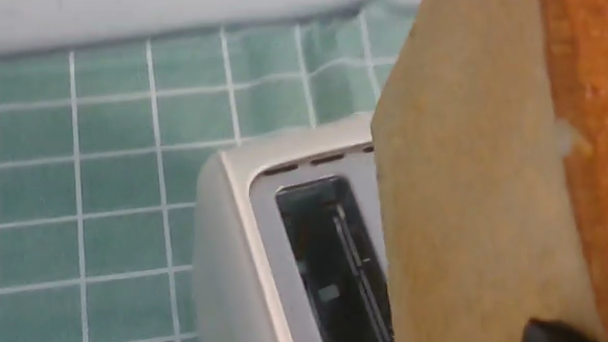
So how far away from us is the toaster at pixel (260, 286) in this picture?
roughly 12.8 inches
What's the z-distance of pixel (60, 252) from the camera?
roughly 19.5 inches
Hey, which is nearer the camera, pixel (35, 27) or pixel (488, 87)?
pixel (488, 87)
